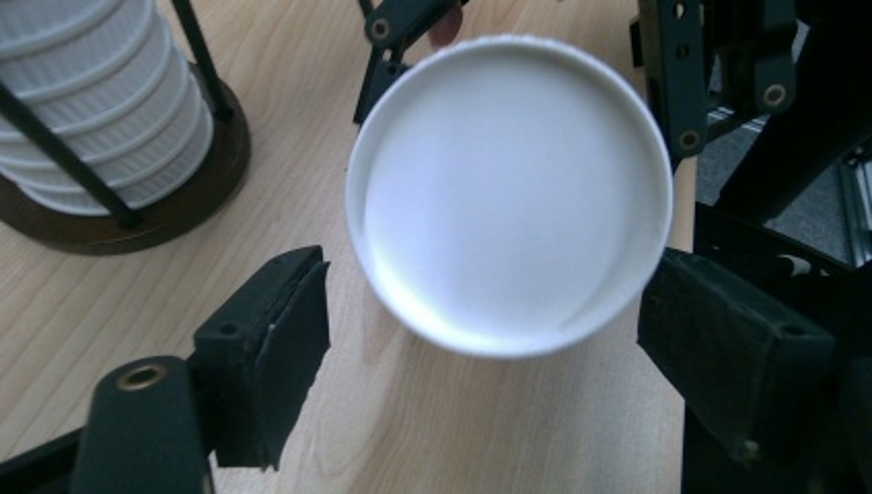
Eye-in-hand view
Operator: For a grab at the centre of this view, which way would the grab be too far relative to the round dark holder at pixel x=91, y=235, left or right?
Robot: Right
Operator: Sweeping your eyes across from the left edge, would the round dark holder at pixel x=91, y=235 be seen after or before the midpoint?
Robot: Before
